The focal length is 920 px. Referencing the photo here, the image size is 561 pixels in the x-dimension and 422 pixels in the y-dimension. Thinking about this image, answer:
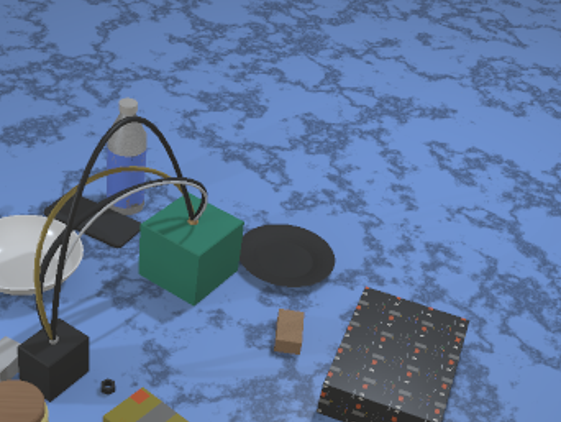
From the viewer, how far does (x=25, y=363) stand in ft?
3.946

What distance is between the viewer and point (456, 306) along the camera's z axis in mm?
1490

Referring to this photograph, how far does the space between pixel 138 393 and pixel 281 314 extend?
30.5cm

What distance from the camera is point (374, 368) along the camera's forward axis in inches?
49.89

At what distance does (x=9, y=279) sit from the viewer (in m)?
1.392

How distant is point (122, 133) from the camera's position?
1.480 m

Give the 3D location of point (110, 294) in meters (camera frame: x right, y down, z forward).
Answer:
(-0.262, 0.129, 1.402)

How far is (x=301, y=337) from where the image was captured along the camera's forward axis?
4.417 ft

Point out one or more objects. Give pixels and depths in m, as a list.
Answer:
- phone (104,227): 1.519 m

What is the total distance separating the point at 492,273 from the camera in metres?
1.572

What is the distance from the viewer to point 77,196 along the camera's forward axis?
3.640ft

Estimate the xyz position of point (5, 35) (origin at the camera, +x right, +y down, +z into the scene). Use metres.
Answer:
(-0.604, -0.385, 2.022)
